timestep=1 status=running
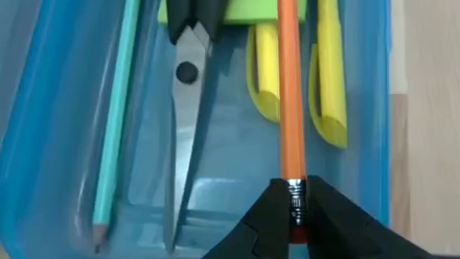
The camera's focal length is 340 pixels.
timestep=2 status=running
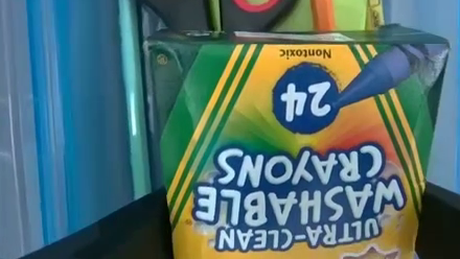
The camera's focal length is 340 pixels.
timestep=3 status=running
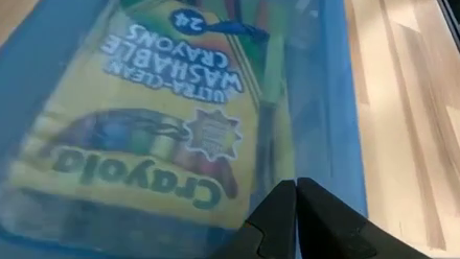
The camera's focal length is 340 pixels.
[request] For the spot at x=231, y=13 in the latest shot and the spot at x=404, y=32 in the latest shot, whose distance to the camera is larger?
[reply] That's the spot at x=404, y=32 in the latest shot.
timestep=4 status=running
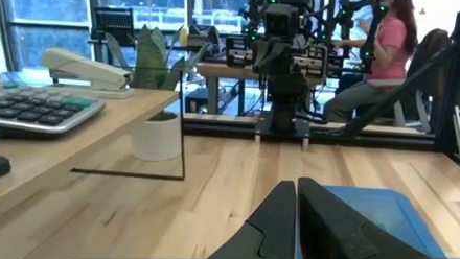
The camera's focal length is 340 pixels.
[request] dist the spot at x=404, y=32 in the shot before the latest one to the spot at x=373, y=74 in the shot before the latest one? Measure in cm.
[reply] About 10.6 centimeters, straight-line.
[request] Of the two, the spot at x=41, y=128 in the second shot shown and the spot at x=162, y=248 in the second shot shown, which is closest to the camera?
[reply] It looks like the spot at x=162, y=248 in the second shot shown is nearer.
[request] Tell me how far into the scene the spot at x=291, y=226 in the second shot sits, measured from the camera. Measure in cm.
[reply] The spot at x=291, y=226 in the second shot sits about 8.4 centimeters away.
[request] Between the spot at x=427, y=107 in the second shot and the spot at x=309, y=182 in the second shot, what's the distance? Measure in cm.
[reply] About 3.4 centimeters.
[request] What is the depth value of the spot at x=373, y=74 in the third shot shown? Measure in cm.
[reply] Roughly 27.3 centimeters from the viewpoint.
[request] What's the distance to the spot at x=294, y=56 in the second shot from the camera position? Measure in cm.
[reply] Looks like 7.4 centimeters.
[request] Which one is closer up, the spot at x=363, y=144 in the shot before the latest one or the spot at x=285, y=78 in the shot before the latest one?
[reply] The spot at x=285, y=78 in the shot before the latest one is in front.
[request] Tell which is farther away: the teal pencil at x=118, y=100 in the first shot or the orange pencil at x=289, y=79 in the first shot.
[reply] The teal pencil is the farther one.
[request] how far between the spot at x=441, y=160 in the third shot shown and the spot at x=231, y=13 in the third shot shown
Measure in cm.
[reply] Roughly 18.9 centimeters in a straight line.
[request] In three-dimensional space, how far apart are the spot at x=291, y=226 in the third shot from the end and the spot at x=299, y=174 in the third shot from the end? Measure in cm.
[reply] About 1.4 centimeters.
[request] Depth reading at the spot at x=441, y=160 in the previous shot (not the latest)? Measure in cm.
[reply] Roughly 24.2 centimeters from the viewpoint.
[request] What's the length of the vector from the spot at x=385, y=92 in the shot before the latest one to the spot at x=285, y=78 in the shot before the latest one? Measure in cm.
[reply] It's about 12.0 centimeters.
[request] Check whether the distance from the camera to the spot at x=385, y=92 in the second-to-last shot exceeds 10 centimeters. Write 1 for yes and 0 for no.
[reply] 1
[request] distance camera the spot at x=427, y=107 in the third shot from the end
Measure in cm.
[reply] 7.8 centimeters from the camera.
